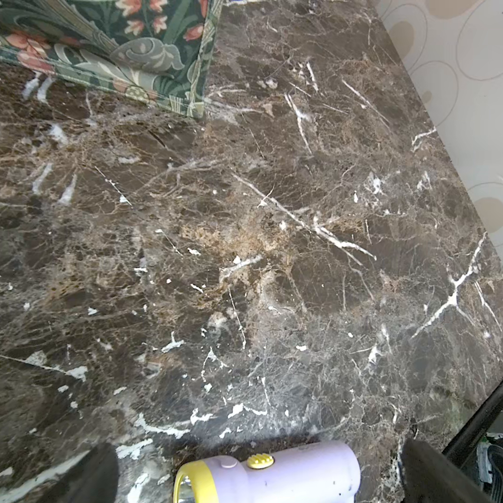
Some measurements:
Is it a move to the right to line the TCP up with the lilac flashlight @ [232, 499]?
nope

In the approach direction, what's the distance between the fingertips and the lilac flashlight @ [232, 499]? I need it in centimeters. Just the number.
3.6

